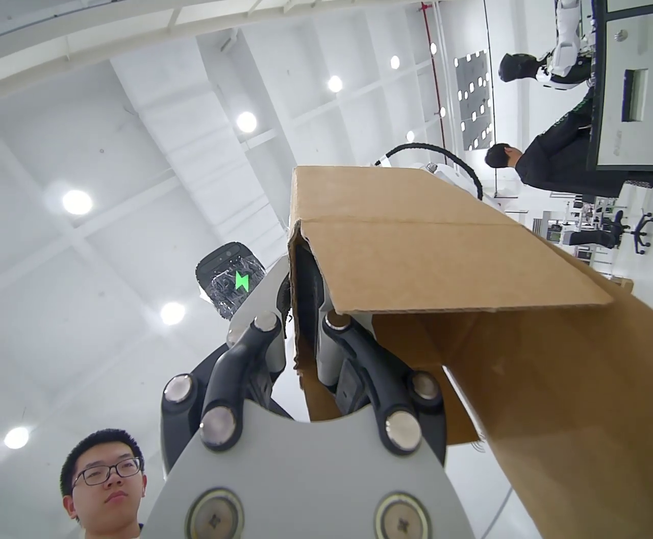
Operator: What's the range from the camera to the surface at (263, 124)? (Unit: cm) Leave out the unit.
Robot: 473
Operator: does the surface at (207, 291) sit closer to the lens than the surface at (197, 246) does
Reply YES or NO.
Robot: YES.
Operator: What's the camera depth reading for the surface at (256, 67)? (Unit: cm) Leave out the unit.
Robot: 427
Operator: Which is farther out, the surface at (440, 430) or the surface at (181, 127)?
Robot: surface at (181, 127)
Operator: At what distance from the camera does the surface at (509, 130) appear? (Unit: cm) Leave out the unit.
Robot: 615
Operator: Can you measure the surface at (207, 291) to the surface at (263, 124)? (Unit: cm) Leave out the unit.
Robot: 505
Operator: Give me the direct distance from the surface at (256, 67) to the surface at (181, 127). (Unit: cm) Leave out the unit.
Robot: 182
